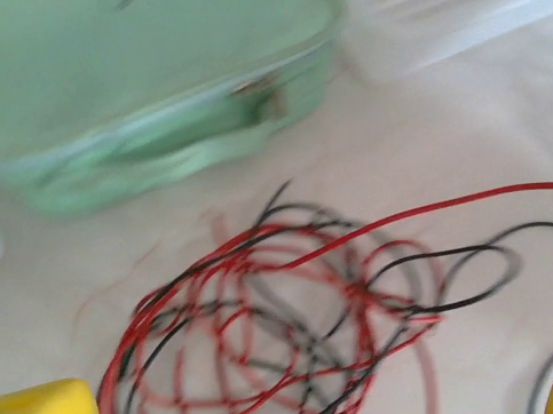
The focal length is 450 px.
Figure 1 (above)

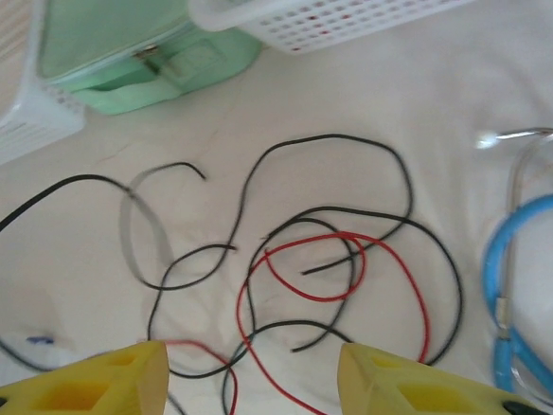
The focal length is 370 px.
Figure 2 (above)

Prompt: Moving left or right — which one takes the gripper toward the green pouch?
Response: left

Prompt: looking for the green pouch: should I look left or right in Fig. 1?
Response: left

